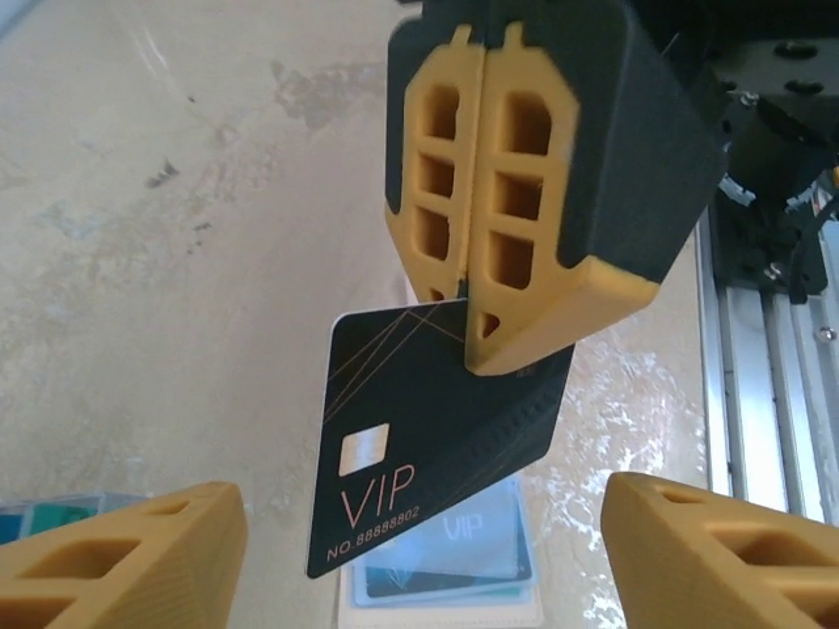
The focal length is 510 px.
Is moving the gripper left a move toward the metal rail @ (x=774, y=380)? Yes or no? No
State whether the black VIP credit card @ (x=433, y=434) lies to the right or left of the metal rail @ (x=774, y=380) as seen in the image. Left
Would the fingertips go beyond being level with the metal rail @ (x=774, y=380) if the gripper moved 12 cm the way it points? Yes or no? No
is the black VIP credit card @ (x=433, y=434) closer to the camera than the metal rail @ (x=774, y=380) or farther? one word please Closer
